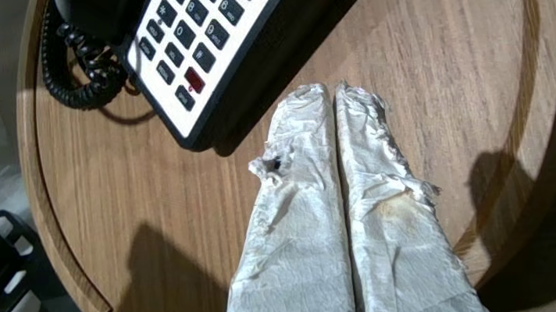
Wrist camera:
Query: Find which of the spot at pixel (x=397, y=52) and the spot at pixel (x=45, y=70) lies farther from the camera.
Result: The spot at pixel (x=45, y=70), it's more distant.
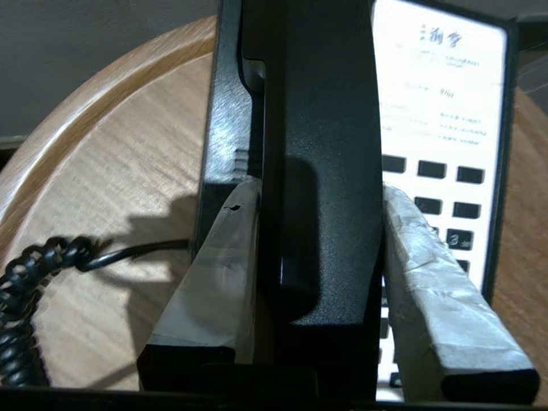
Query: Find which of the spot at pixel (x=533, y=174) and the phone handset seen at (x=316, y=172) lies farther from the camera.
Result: The spot at pixel (x=533, y=174), it's more distant.
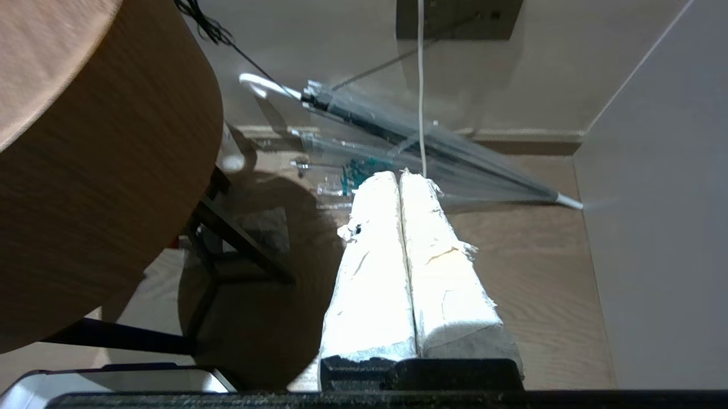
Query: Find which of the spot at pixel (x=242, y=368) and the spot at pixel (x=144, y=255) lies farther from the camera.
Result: The spot at pixel (x=242, y=368), it's more distant.
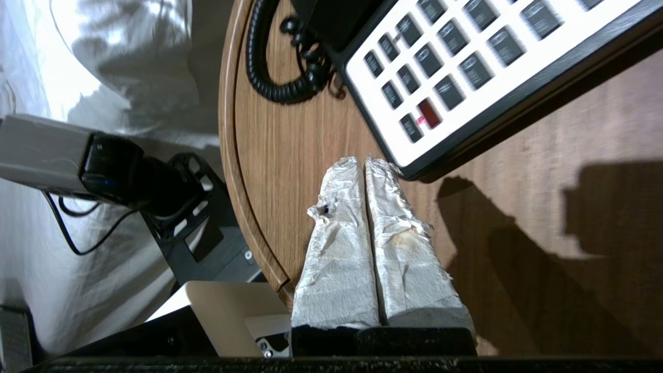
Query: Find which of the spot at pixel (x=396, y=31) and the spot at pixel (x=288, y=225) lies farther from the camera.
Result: The spot at pixel (x=288, y=225), it's more distant.
